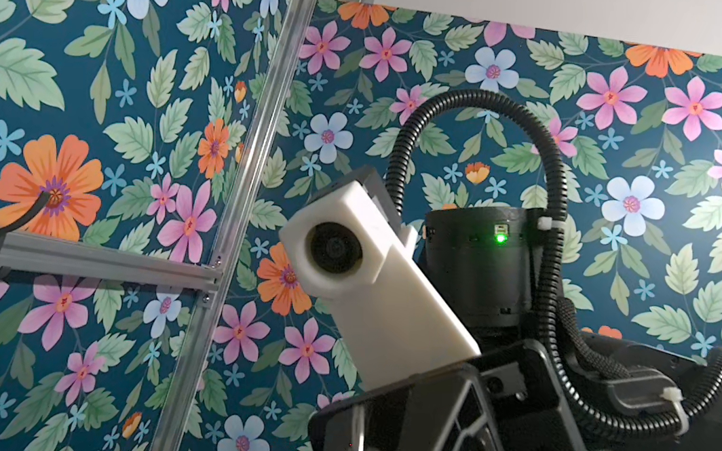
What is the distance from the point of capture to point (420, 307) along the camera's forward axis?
17.6 cm

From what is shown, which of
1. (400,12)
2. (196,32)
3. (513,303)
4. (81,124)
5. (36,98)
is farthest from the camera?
(400,12)

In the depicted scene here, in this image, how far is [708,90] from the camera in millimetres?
714

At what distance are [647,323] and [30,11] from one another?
0.824 meters

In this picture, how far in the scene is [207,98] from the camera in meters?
0.656

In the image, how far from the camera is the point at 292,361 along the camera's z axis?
0.753m

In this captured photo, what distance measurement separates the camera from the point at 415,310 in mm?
176

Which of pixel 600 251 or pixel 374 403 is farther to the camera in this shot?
pixel 600 251

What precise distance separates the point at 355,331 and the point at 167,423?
0.690m

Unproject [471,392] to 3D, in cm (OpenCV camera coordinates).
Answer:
(3.6, 5.2, 15.1)

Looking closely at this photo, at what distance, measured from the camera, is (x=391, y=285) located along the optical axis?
0.572 feet

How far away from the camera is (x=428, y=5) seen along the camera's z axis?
868mm

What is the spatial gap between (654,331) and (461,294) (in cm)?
59.0

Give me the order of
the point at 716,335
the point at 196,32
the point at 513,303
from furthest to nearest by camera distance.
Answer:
the point at 716,335, the point at 196,32, the point at 513,303

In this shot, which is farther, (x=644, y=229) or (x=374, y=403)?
(x=644, y=229)

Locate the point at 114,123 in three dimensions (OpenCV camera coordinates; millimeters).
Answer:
(-273, -105, 502)

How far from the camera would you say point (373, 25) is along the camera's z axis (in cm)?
83.1

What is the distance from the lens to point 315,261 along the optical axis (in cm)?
17.6

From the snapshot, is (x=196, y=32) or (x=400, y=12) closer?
(x=196, y=32)

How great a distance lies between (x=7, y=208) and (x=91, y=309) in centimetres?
16.9

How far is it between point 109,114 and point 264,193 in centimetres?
34.0

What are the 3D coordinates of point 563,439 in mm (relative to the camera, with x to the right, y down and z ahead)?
(71, 71, 162)

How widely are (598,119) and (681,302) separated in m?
0.288
